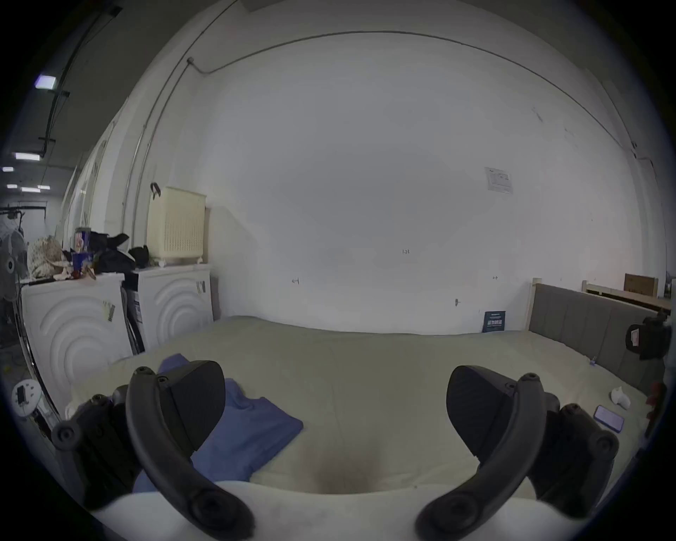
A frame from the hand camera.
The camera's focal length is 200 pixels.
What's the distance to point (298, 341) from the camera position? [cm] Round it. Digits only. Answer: 92
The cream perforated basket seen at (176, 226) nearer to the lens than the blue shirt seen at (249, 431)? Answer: no
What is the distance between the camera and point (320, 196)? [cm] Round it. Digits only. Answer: 114
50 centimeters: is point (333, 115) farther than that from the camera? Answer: yes
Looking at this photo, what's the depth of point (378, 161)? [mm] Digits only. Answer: 1066
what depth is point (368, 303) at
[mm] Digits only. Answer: 1128
